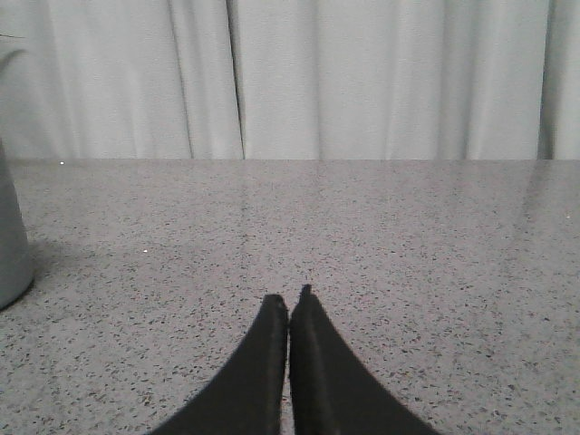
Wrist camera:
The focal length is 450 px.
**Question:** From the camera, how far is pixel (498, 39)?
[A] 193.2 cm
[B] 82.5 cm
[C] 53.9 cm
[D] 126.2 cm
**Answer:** C

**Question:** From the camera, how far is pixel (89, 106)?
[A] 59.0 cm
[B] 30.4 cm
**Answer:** A

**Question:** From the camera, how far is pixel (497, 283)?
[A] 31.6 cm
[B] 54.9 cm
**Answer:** A

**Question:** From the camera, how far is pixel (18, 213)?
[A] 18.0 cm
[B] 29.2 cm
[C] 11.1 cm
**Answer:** B

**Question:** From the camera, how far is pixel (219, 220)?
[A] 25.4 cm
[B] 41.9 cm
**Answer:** B

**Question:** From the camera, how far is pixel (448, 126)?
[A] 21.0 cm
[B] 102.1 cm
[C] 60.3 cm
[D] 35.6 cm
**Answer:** C

